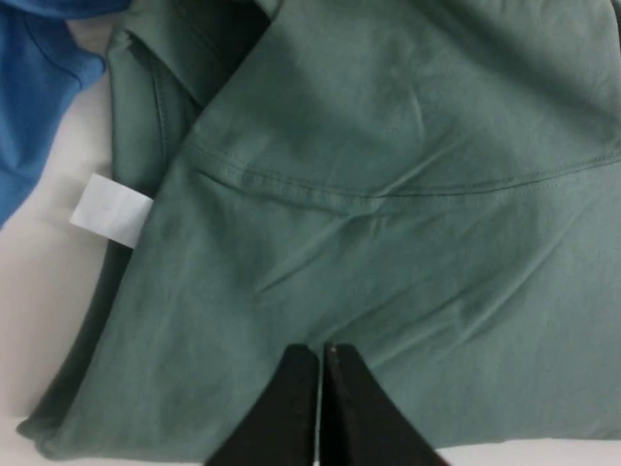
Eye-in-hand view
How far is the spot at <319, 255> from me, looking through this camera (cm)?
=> 24.6
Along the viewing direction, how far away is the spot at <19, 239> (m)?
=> 0.211
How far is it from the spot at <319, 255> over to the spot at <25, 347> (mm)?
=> 116
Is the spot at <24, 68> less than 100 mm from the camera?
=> No
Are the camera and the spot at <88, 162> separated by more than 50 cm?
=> No
